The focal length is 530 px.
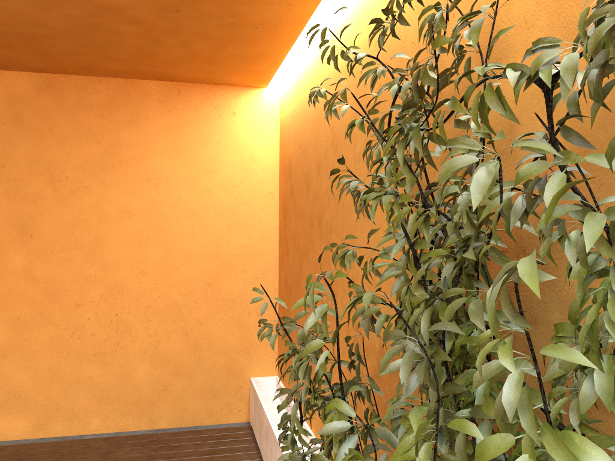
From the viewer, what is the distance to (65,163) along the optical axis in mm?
4398

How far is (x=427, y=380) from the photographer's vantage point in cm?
101

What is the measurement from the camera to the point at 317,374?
1.25 m

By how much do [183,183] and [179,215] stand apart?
0.27 m

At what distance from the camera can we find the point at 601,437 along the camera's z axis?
2.51 ft

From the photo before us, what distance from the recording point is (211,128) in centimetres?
466

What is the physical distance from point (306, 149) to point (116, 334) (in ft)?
7.53

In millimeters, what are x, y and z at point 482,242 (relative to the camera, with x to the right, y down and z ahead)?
(361, 25, 1098)

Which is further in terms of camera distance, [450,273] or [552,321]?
[552,321]

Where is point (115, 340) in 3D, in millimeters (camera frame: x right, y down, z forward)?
(-1631, 929, 4512)

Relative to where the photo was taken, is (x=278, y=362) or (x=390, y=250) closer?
(x=390, y=250)

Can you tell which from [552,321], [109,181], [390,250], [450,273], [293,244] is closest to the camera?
[450,273]

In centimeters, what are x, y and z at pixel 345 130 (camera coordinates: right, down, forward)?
(20, -54, 287)

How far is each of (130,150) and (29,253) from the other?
1.17m

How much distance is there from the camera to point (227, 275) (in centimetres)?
472

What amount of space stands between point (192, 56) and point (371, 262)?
109 inches

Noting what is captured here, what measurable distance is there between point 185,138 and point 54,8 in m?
1.71

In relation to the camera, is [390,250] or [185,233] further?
[185,233]

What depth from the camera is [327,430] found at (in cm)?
115

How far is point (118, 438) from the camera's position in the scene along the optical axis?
4.37m

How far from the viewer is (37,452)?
4.10 m

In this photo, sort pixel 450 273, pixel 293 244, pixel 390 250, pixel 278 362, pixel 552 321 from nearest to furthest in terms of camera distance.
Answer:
1. pixel 450 273
2. pixel 552 321
3. pixel 390 250
4. pixel 278 362
5. pixel 293 244

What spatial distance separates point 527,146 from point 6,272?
14.7 ft
